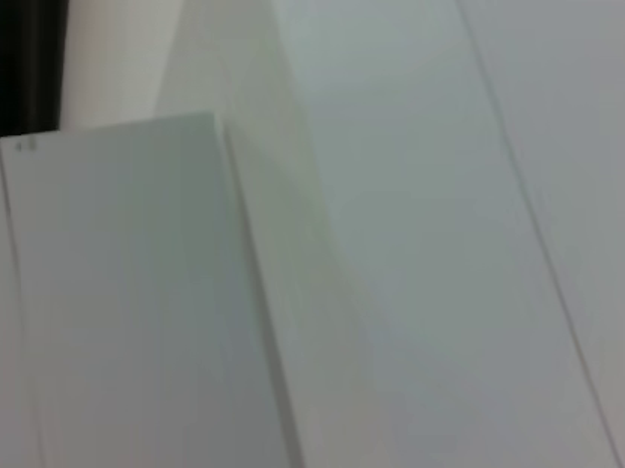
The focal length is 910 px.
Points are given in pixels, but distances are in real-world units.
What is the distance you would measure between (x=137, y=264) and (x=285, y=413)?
340mm

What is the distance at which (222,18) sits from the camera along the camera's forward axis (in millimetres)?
1491

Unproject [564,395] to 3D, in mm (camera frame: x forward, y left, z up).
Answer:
(721, -197, -126)

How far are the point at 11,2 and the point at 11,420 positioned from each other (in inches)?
110.19

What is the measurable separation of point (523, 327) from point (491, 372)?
0.072 meters

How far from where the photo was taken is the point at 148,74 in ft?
6.654

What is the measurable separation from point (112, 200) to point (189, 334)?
26.3 centimetres

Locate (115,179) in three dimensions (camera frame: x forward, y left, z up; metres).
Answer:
(1.536, 0.332, 0.091)

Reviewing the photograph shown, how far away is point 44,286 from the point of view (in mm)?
1463

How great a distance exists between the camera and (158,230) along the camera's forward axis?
1.514 meters

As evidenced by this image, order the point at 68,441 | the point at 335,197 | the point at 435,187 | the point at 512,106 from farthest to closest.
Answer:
1. the point at 68,441
2. the point at 335,197
3. the point at 435,187
4. the point at 512,106

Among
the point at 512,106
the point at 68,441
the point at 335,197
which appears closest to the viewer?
the point at 512,106

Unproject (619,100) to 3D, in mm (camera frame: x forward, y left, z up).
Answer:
(619, -208, 91)

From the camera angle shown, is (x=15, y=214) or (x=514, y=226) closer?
(x=514, y=226)

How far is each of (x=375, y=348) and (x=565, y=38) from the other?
471 millimetres

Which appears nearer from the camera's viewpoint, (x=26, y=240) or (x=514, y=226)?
(x=514, y=226)

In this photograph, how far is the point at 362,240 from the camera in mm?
1018

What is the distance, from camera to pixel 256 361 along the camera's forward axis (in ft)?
4.794

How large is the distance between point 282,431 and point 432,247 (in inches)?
25.51

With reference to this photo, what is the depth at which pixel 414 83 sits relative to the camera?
2.845ft

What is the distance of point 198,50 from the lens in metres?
1.647

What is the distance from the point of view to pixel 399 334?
0.968 m
